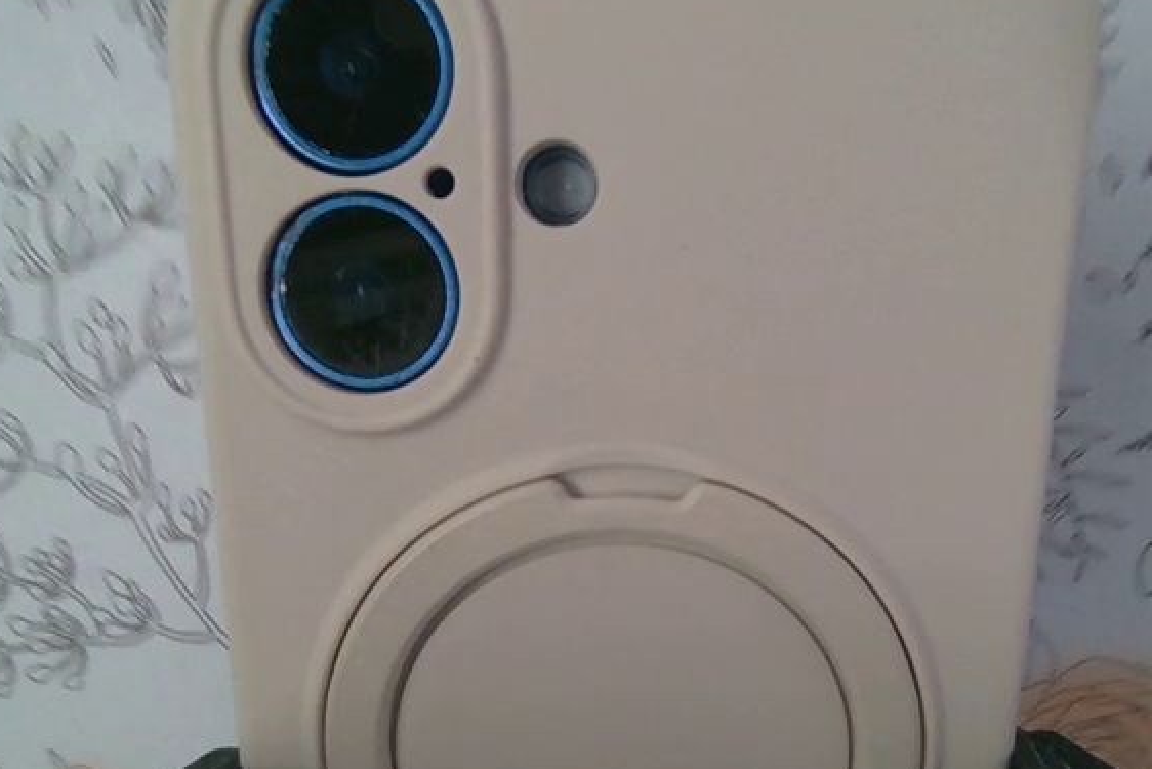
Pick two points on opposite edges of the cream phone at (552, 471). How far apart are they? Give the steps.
Real span ≈ 7.5 cm
Opposite edges: (216, 471), (1044, 471)
Span in the image = 1044 - 216 = 828 px
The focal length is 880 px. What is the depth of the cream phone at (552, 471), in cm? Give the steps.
Depth = focal length * real span / span in the image = 880 * 7.5 / 828 = 8.0 cm
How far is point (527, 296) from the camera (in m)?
0.08
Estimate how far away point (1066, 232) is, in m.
0.07
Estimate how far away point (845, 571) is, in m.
0.08
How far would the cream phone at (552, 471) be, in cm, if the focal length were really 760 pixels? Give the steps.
Depth = focal length * real span / span in the image = 760 * 7.5 / 828 = 6.9 cm
